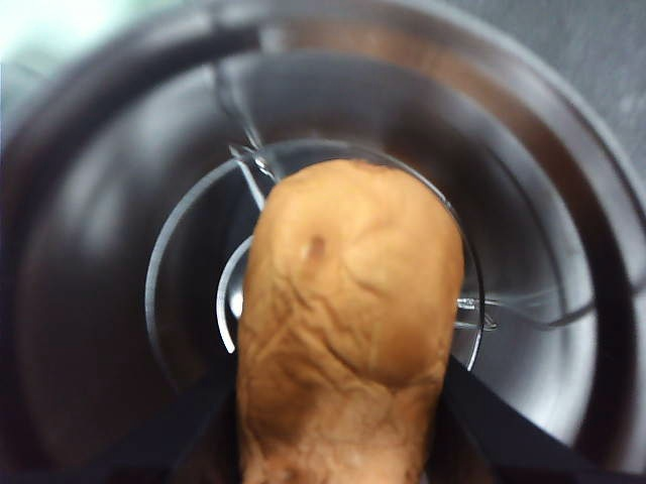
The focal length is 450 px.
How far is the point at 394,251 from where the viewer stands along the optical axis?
0.09 metres

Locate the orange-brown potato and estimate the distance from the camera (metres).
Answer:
(348, 314), 0.085 metres

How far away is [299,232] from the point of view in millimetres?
92

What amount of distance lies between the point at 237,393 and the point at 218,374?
0.01 m

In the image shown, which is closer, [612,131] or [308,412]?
[308,412]

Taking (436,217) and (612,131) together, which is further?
(612,131)

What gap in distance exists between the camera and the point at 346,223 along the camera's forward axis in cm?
9.0

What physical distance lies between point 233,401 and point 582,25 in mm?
230

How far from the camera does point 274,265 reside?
9.2cm

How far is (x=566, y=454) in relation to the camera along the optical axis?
2.73 inches

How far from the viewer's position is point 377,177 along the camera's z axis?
0.10 meters

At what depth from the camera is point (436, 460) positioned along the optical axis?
8.7 cm

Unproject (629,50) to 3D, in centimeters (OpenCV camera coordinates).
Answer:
(14.1, -9.0, 21.5)

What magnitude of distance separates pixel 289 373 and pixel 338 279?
0.02 m

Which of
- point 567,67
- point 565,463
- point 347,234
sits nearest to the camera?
point 565,463

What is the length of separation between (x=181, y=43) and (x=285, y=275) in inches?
4.58

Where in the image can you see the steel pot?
[101,304]

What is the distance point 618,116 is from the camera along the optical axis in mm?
217

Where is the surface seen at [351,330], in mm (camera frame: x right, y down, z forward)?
(4, 17, 83)
